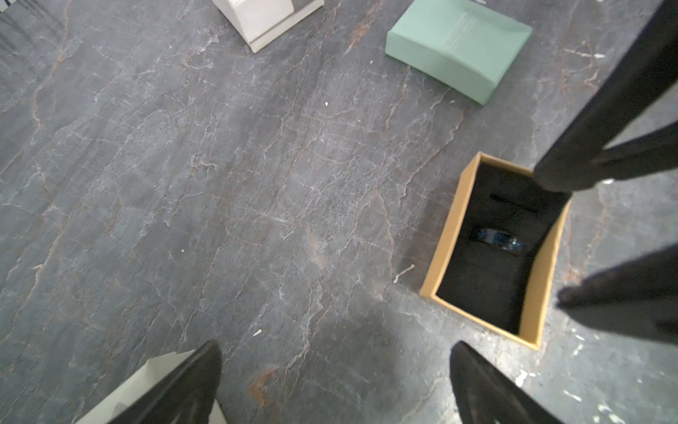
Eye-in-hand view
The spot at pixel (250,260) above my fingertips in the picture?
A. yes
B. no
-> A
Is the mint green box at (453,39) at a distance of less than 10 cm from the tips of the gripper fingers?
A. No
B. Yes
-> A
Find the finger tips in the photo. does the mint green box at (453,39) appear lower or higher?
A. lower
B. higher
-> B
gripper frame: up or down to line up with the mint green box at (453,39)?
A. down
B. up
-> B
